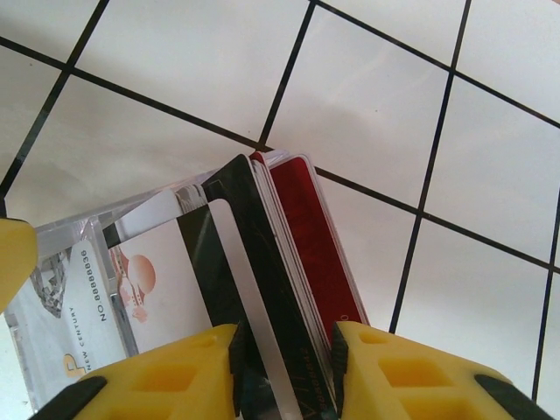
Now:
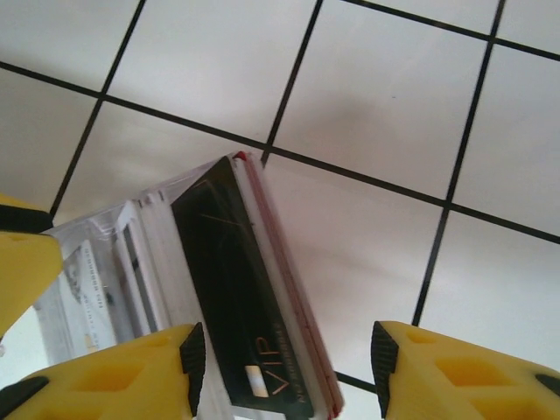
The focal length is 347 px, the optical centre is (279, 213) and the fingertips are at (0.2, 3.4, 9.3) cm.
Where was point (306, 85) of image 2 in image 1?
[298, 88]
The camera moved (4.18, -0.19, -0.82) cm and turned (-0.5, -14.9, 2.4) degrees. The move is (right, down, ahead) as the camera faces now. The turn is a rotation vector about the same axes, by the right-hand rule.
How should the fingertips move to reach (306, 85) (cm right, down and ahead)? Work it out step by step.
Same point in image 1: (298, 88)
Lens distortion: small
Corrected for the turn = (298, 88) rotated by (0.5, 14.9, -2.4) degrees = (386, 76)
Disparity in x = 386 - 306 = 80 px
Pixels from centre = 386 - 279 = 107 px
Depth = (focal length * move right - pixels from centre * move ahead) / disparity = (347 * 4.18 - 107 * (-0.82)) / 80 = (1450.46 - (-87.74)) / 80 = 1538.2 / 80 = 19.2 cm
Right of the camera = (x - centre x) * depth / focal length = (306 - 279) * 19.2 / 347 = 1.5 cm
Down from the camera = (y - centre y) * depth / focal length = (85 - 213) * 19.2 / 347 = -7.1 cm
Offset = (right, down, depth) - fingertips = (1.5, -7.1, 19.2) - (0.2, 3.4, 9.3) = (1.3, -10.5, 9.9) cm
Between the fingers? no
